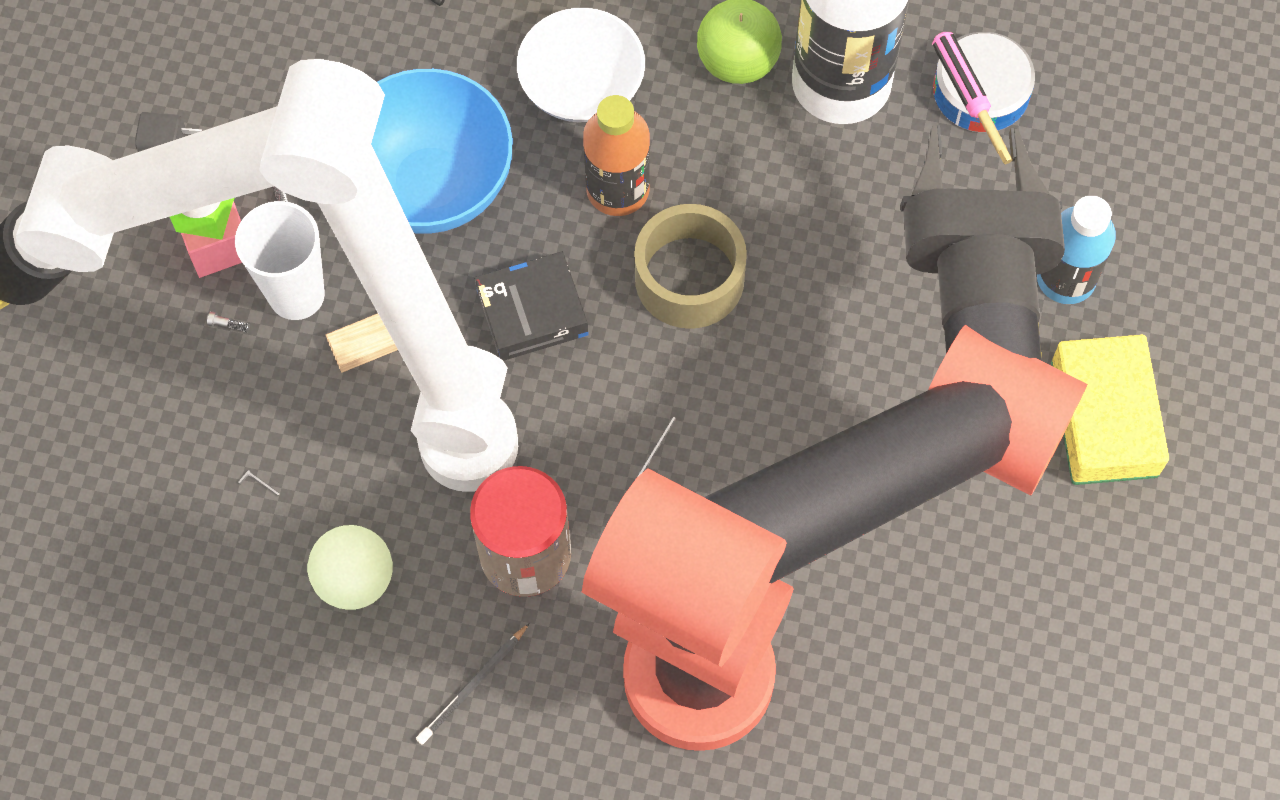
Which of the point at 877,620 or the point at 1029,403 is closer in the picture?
the point at 1029,403

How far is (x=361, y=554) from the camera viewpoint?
1763 mm

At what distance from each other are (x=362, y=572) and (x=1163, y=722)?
2.094 ft

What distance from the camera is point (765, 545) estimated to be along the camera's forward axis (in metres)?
1.393

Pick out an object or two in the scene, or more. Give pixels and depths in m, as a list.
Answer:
- bolt (226, 322): 1.897 m

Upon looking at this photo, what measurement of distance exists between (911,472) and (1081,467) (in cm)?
33.5

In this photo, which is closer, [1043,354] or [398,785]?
[398,785]

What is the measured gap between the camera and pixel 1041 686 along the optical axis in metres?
1.786

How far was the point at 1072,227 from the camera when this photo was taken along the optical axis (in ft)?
5.969

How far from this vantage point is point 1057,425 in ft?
5.228

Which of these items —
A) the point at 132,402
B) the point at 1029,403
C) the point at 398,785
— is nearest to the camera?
the point at 1029,403

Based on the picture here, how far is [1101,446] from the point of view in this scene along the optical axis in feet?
5.964

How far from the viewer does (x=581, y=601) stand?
1815 mm

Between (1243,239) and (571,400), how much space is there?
1.938 ft

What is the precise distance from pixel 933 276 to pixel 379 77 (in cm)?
51.7

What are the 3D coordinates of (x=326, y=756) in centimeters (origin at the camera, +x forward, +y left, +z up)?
(176.9, 24.5, -27.9)

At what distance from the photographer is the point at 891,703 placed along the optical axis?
1.782 meters

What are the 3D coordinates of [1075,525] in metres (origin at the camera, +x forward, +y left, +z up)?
(1.836, -0.354, -0.102)
